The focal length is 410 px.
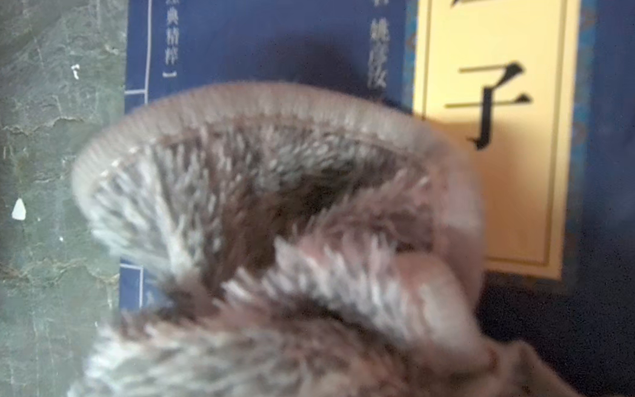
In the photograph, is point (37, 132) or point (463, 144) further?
point (37, 132)

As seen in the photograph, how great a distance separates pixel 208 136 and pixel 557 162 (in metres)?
0.068

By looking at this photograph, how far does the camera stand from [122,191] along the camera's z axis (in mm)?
74

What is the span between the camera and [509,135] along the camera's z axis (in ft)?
0.284

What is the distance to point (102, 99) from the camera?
0.149 metres

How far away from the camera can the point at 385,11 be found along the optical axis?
9.8cm

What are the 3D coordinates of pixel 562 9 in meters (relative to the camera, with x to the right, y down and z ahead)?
(0.048, -0.035, 0.084)

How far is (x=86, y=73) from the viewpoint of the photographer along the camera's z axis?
0.153 metres

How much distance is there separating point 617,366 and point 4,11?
0.237 metres

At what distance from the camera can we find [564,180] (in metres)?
0.083

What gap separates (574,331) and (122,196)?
0.091 m

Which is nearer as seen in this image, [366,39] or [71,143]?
[366,39]

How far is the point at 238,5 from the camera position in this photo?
4.50 inches

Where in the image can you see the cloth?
[267,302]

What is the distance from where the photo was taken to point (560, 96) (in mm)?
83

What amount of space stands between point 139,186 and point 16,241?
13.5cm

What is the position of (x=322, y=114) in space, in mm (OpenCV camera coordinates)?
(1, -14, 75)

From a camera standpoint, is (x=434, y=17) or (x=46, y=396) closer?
(x=434, y=17)
